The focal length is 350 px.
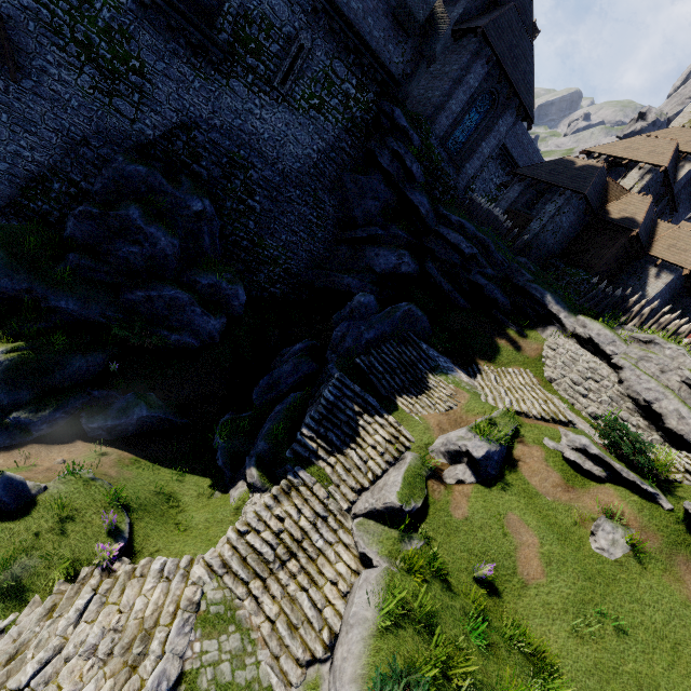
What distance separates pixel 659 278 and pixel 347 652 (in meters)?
30.2

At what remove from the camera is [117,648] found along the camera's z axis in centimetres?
705

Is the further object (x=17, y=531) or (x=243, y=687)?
(x=17, y=531)

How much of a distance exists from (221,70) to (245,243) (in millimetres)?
7668

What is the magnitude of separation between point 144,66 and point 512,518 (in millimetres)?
22359

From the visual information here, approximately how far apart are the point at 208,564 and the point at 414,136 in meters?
21.2

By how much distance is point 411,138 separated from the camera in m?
19.1

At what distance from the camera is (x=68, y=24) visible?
13.0 meters

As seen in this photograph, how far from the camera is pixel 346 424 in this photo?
13.2m

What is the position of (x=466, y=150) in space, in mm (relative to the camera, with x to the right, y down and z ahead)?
(7762, -12453, 22078)

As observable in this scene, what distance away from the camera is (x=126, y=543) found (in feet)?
31.3

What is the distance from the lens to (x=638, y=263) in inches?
1008

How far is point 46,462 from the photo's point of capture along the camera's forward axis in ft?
38.5

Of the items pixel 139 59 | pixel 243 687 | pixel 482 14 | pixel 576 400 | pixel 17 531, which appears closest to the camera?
pixel 243 687

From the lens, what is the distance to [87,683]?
6.59 metres

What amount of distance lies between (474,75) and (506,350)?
1570 cm

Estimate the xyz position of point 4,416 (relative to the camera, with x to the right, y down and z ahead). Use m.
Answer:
(-11.62, 2.41, 11.79)

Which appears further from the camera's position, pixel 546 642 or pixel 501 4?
pixel 501 4

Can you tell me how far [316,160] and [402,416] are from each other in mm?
14595

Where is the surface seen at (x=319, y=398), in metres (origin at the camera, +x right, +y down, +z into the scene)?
(-1.06, 2.15, 13.88)

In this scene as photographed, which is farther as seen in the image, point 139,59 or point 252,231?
point 252,231

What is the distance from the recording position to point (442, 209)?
69.3ft

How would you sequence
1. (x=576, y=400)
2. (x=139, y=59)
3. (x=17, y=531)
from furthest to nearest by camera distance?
(x=576, y=400), (x=139, y=59), (x=17, y=531)
